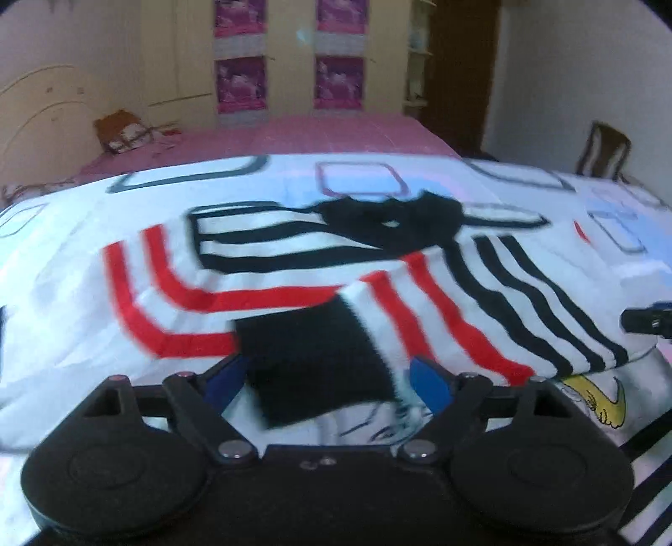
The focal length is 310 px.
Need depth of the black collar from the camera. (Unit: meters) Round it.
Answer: 0.30m.
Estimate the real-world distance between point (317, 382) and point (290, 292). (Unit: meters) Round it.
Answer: 0.07m.
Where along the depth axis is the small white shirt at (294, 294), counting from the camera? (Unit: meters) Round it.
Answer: 0.22m.
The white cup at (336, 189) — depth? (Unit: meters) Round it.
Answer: I can't spot any white cup.
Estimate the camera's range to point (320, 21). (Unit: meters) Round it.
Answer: 1.74m.
